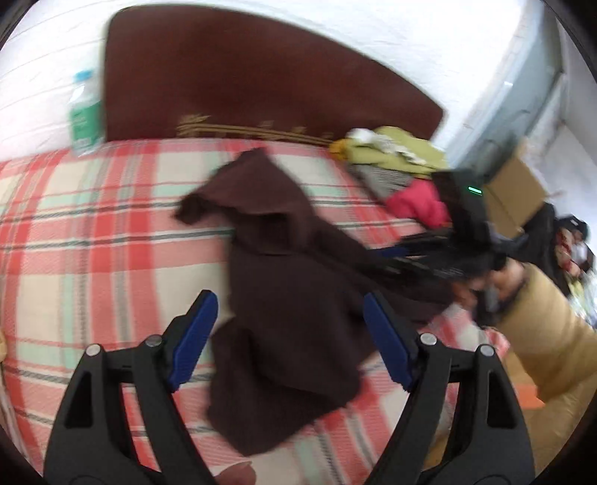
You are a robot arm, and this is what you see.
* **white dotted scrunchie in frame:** no
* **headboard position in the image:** (261, 75)
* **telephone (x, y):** no telephone visible
